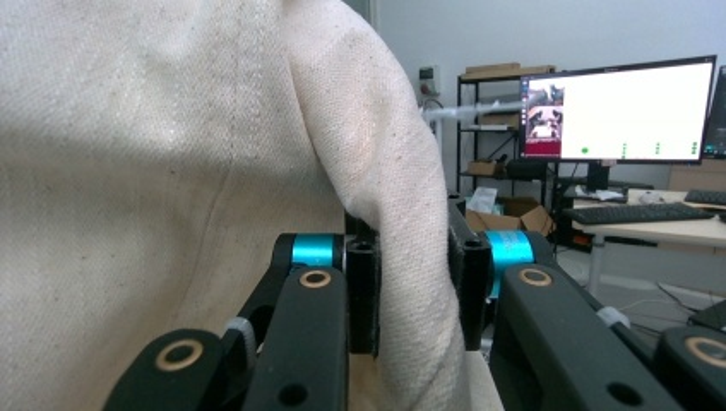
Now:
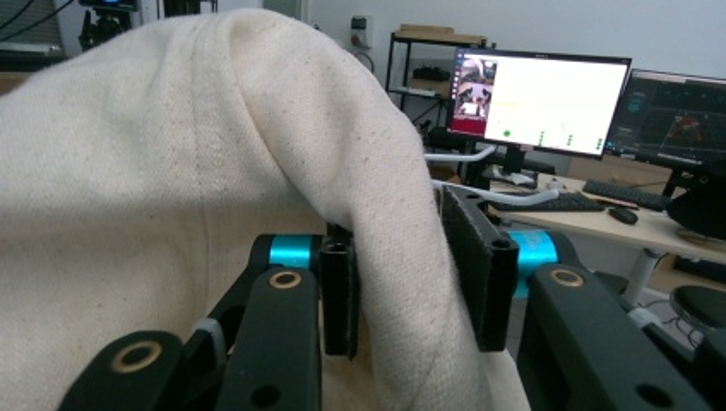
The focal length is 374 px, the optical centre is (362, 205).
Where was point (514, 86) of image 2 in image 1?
[586, 103]
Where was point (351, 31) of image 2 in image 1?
[420, 81]
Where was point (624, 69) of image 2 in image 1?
[709, 67]
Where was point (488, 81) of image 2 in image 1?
[557, 102]
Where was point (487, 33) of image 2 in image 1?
[555, 62]
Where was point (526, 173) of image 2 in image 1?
[614, 189]
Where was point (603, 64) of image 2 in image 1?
[683, 66]
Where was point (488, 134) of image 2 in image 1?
[565, 153]
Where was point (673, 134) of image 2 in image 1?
out of view
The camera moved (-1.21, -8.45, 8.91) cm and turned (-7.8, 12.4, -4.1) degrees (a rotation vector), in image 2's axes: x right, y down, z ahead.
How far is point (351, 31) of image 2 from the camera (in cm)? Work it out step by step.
Match in image 1: (420, 81)
Lens distortion: small
Corrected for the turn = (420, 81) rotated by (7.8, -12.4, 4.1) degrees = (350, 25)
Shift in y = 25 - 31 = -6 px, too small to triangulate
Estimated depth ≈ 309.4 cm
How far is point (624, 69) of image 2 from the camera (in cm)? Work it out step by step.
Match in image 1: (709, 67)
Lens distortion: small
Corrected for the turn = (709, 67) rotated by (7.8, -12.4, 4.1) degrees = (604, 54)
Shift in x = 604 - 624 = -20 px
Pixels from centre = 604 - 362 = 242 px
Depth = (focal length * move right - pixels from centre * move ahead) / shift = (374 * (-1.21) - 242 * 8.91) / (-20) = (-452.54 - 2156.22) / (-20) = -2608.76 / (-20) = 130.4 cm
